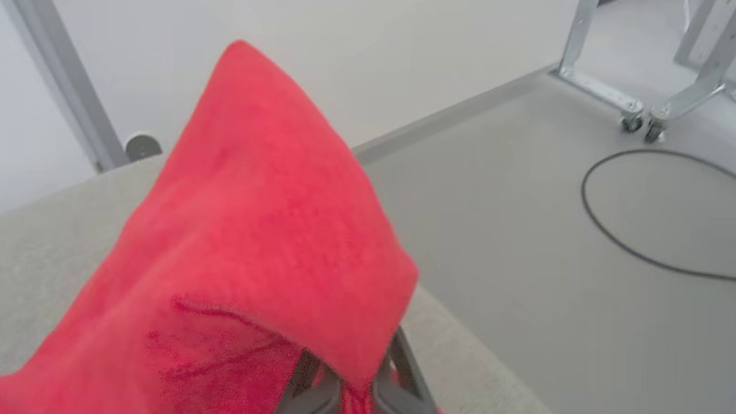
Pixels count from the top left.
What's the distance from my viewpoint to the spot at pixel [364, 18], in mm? 665 mm
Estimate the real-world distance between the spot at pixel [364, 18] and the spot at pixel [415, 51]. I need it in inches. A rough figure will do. 5 in
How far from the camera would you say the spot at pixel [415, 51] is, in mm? 754 mm
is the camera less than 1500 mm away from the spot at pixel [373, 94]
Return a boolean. True
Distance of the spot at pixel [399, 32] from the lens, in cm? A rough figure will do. 72 cm
